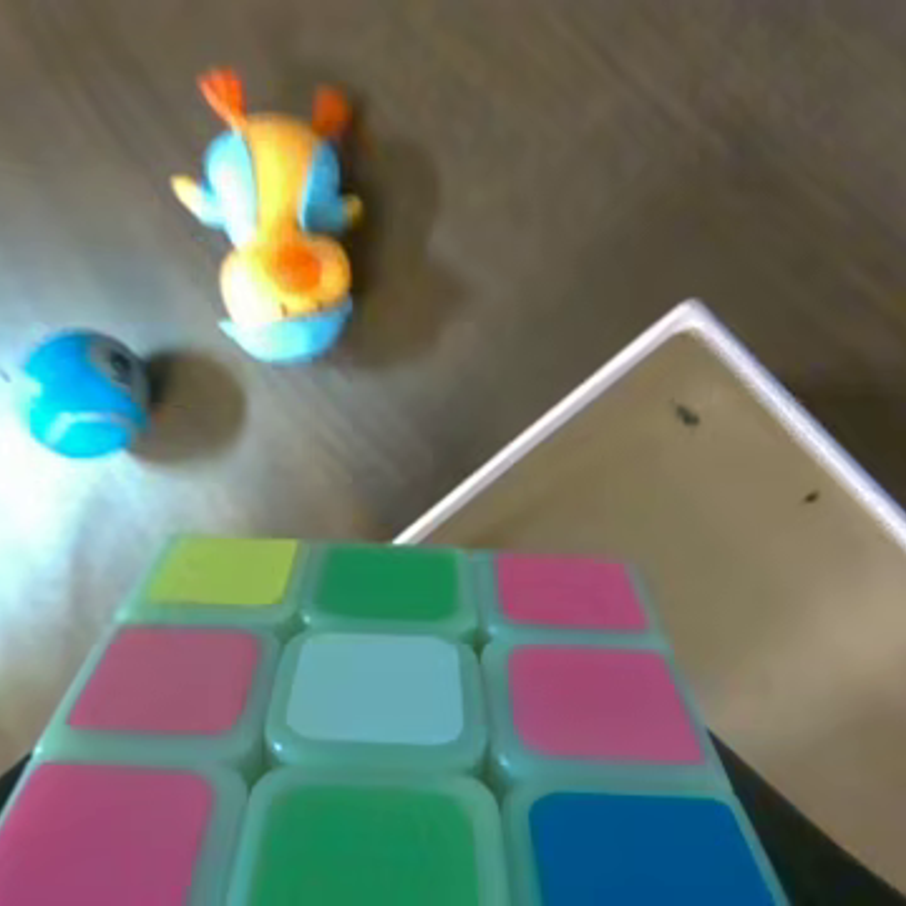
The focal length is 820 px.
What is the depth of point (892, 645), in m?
0.26
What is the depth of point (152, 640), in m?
0.08
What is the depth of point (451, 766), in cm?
6.8
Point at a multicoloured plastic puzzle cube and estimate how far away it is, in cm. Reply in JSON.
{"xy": [371, 726], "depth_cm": 7.2}
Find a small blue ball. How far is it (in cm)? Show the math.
Pixel: (81, 381)
Opposite edges: (21, 393), (147, 393)
Size in the image = 147 - 21 = 126 px
Physical size ≈ 5.6 cm
Distance from the camera = focal length * physical size / size in the image = 820 * 5.6 / 126 = 36.4 cm
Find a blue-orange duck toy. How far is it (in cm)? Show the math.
Pixel: (270, 200)
Opposite edges: (250, 354), (275, 114)
Size in the image = sqrt((275 - 250)^2 + (354 - 114)^2) = 241 px
Physical size ≈ 10.0 cm
Distance from the camera = focal length * physical size / size in the image = 820 * 10.0 / 241 = 34.0 cm
